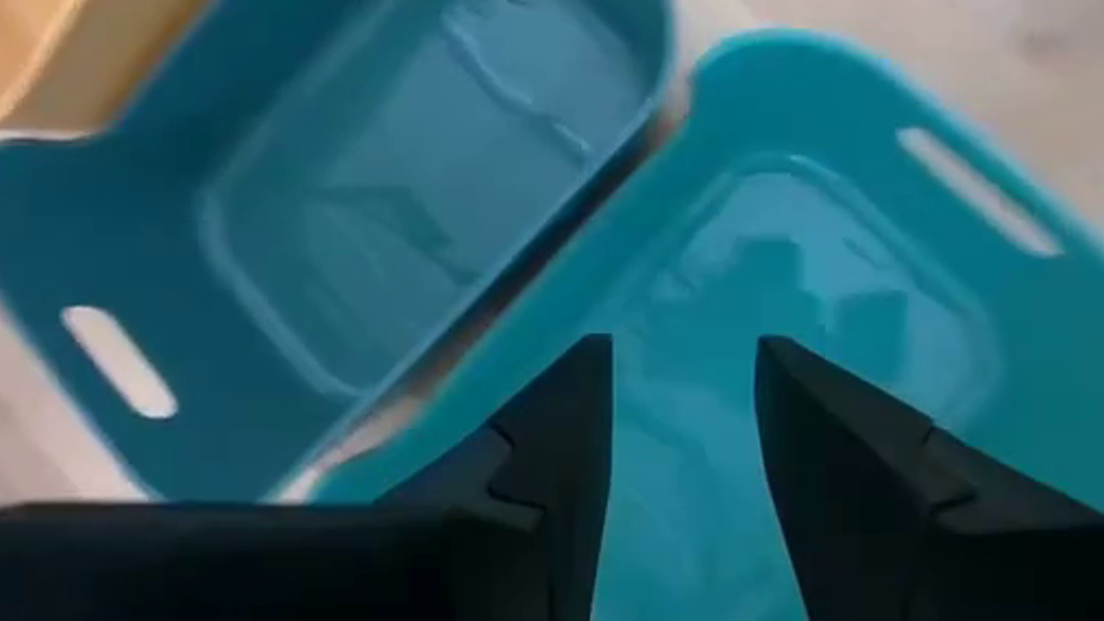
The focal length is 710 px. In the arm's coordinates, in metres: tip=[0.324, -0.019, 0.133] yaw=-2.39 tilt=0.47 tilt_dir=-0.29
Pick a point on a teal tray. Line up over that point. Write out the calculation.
Teal tray: at (798, 227)
Going straight down, the gripper lands at: (750, 305)
Error right in the picture ~ 0.015 m
Error up in the picture ~ 0.027 m
Picture right, in the arm's axes = (cos(yaw), sin(yaw)) = (cos(-2.39), sin(-2.39)) = (-0.731, -0.683)
Picture up, in the arm's axes = (-sin(yaw), cos(yaw)) = (0.683, -0.731)
Move = error right * picture right + error up * picture up = 0.015 * (-0.731, -0.683) + 0.027 * (0.683, -0.731) = (0.007, -0.030) m
New position = tip + move = (0.324, -0.019) + (0.007, -0.030) = (0.331, -0.049) m
Length of the move = sqrt(0.007**2 + (-0.030)**2) = 0.031 m
Lined up to begin with (within 0.02 m)? 0.031 >= 0.02, so no
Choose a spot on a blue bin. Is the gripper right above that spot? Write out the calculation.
Blue bin: at (401, 94)
Going straight down, the gripper lands at: (750, 305)
Error right in the picture ~ -0.130 m
Error up in the picture ~ 0.078 m
Picture right, in the arm's axes = (cos(yaw), sin(yaw)) = (cos(-2.39), sin(-2.39)) = (-0.731, -0.683)
Picture up, in the arm's axes = (-sin(yaw), cos(yaw)) = (0.683, -0.731)
Move = error right * picture right + error up * picture up = -0.130 * (-0.731, -0.683) + 0.078 * (0.683, -0.731) = (0.148, 0.032) m
New position = tip + move = (0.324, -0.019) + (0.148, 0.032) = (0.472, 0.013) m
Length of the move = sqrt(0.148**2 + 0.032**2) = 0.151 m
Lined up (within 0.02 m)? 0.151 >= 0.02, so no
